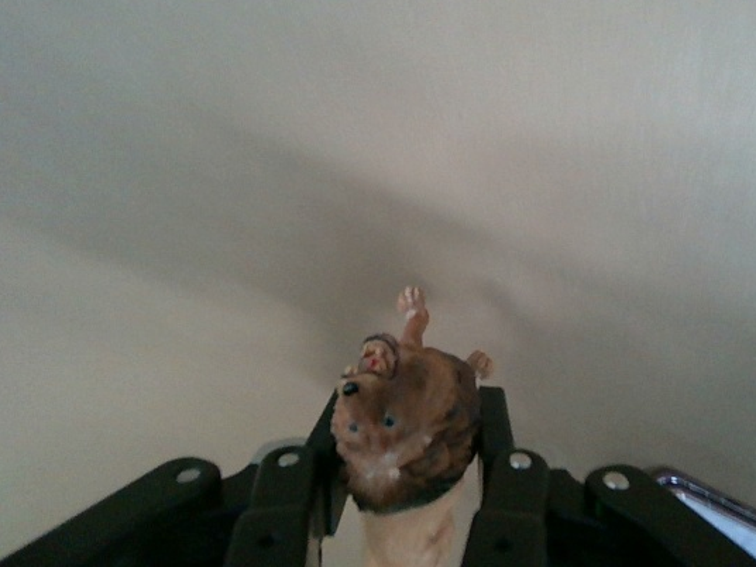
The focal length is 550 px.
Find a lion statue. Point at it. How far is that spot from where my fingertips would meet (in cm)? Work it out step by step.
Where the fingertips would meet: pixel (418, 441), depth: about 16.4 cm
Lion statue: pixel (404, 426), depth: about 11.7 cm
Ahead = object depth - fingertip depth = 11.7 - 16.4 = -4.7 cm
Right of the fingertips: about 0.0 cm
Down from the fingertips: about -2.1 cm
Total distance = sqrt(ahead^2 + right^2 + down^2) = sqrt((-4.7)^2 + 0.0^2 + (-2.1)^2) = 5.1 cm
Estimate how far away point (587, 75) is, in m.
0.186
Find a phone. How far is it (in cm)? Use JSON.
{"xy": [731, 511], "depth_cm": 23.3}
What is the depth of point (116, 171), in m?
0.213
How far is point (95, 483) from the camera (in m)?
0.268
